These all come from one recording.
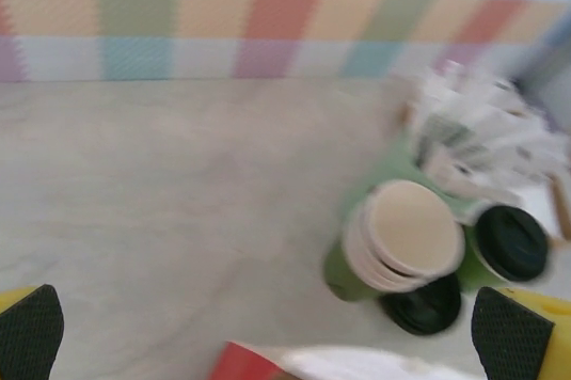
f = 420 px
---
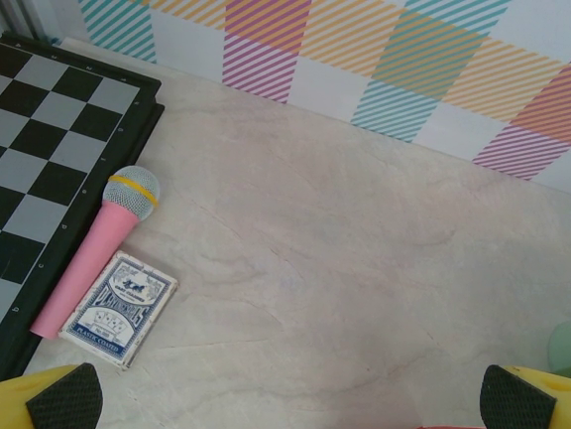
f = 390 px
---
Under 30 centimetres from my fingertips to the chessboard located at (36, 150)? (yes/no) No.
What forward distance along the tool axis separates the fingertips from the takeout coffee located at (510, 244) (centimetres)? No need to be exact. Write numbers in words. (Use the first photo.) Twenty-seven centimetres.
